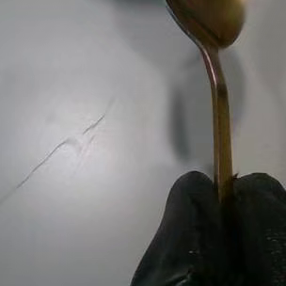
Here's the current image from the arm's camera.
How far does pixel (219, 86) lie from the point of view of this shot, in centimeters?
approx. 11.5 cm
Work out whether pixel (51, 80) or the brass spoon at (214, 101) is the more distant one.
pixel (51, 80)
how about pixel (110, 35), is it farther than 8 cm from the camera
yes
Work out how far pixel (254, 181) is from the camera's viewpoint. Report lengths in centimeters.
approx. 9.7 cm
